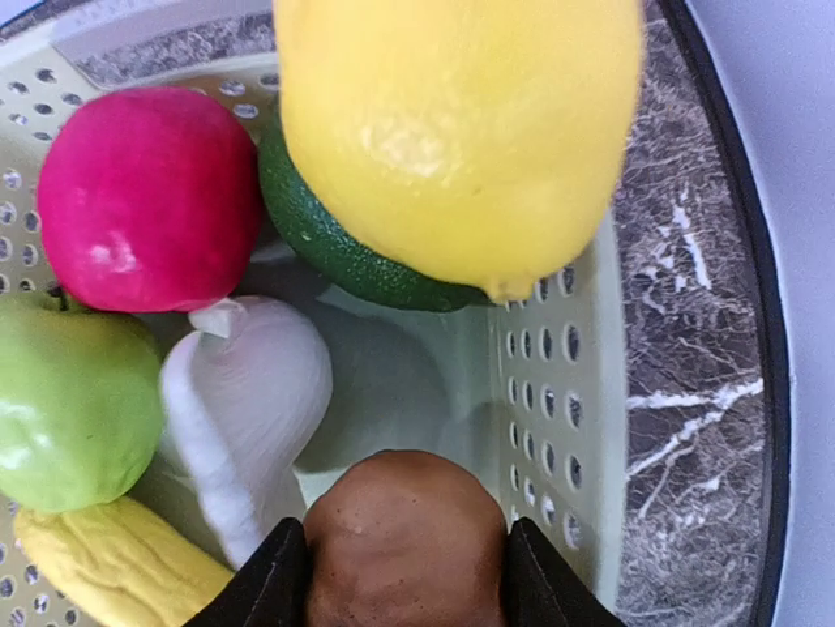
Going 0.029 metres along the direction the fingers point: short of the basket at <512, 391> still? Yes.
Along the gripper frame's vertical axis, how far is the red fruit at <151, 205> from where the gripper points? In the end effector's frame, the vertical correction needed to align with the red fruit at <151, 205> is 0.070 metres up.
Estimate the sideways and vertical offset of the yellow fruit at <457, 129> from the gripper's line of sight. Move the gripper 0.006 metres to the right and 0.085 metres up.
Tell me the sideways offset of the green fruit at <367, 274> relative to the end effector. About 0.010 metres to the left, I think.
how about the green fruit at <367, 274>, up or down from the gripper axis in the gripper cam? Should be up.
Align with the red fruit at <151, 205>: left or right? Left.
